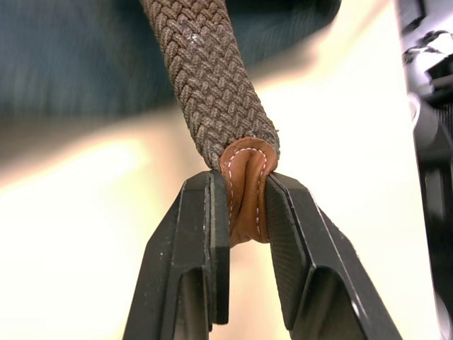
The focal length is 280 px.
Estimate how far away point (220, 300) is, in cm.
6.5
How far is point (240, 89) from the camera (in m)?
0.105
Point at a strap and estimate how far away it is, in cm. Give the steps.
Location: (214, 91)
Endpoints: (188, 126), (258, 99)
Span in pixels = √((258 − 188)² + (126 − 99)²) = 75 px
Actual span ≈ 2.9 cm
Depth = focal length × actual span / span in pixels = 280 × 2.9 / 75 = 10.8 cm
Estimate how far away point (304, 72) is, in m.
0.222
